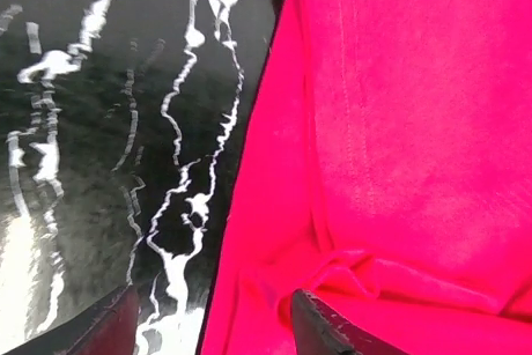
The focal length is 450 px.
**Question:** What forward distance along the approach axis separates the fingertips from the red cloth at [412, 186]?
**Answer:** 6.9 cm.

